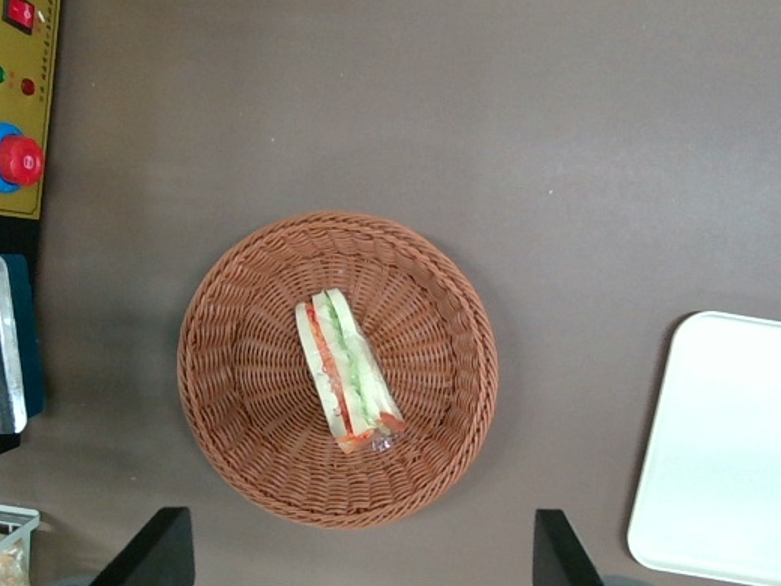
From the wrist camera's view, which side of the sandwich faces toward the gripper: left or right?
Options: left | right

right

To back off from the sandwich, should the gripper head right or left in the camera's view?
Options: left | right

right

